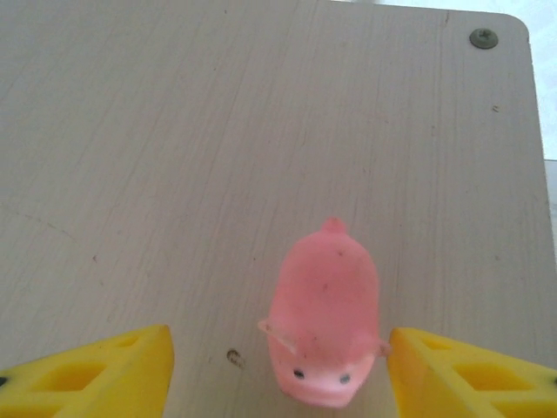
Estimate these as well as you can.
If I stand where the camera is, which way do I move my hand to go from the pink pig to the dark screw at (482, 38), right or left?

right

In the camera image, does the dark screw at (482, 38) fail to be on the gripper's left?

yes

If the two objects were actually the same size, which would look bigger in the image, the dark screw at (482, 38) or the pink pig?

the pink pig

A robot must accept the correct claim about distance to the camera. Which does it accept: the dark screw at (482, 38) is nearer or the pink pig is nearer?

the pink pig is nearer

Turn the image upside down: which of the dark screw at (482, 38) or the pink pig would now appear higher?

the pink pig

